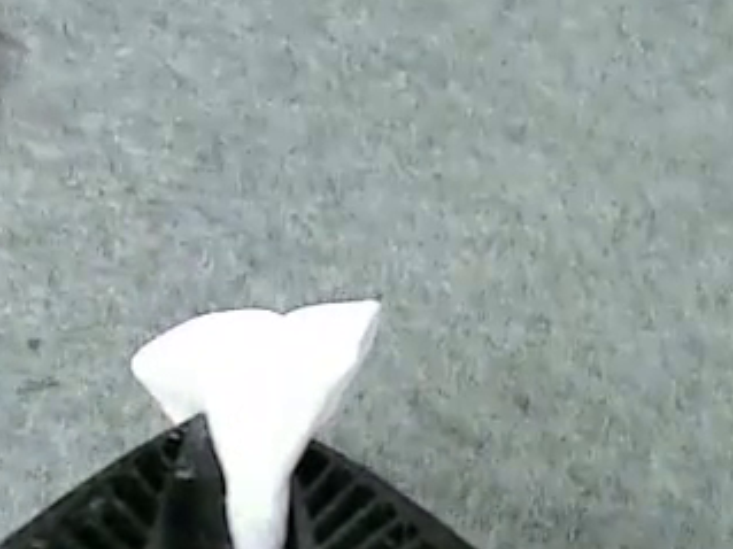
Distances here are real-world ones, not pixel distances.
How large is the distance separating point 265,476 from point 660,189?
11.59 inches

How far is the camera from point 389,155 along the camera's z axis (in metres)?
0.368

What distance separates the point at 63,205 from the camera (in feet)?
1.066

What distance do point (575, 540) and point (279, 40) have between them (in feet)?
0.653

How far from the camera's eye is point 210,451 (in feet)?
0.430

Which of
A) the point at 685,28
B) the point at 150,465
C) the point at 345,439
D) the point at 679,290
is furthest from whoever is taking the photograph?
the point at 685,28

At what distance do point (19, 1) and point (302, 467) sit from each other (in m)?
0.279

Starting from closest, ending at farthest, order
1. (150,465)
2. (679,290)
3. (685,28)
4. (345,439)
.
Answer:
(150,465), (345,439), (679,290), (685,28)

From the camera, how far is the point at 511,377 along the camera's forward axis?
0.338 metres

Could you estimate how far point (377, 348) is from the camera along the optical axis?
331 millimetres

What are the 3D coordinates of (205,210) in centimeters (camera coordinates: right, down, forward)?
(-5.2, -2.1, 33.8)

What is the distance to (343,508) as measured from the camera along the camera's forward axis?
4.69 inches

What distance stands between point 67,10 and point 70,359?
13.3 cm

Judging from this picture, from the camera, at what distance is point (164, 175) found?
0.340 m

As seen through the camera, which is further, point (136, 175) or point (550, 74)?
point (550, 74)

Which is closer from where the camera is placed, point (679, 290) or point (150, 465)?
point (150, 465)

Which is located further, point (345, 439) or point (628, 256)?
point (628, 256)

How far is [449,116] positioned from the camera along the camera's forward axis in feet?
1.255

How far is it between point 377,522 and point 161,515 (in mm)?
24

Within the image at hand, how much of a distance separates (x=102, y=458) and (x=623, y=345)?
0.174 metres

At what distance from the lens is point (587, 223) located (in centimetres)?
37.5

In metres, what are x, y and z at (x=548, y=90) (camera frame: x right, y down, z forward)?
(0.068, -0.069, 0.400)

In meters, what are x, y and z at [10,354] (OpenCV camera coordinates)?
(-0.104, 0.024, 0.298)
